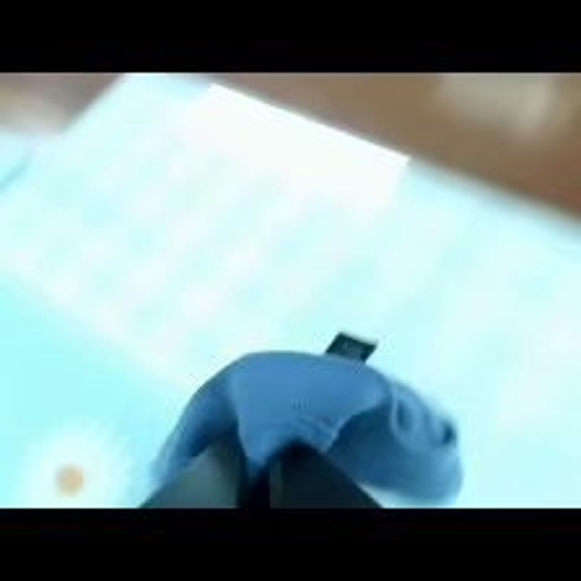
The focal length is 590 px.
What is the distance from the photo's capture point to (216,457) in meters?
0.162

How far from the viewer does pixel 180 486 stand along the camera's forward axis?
141 millimetres
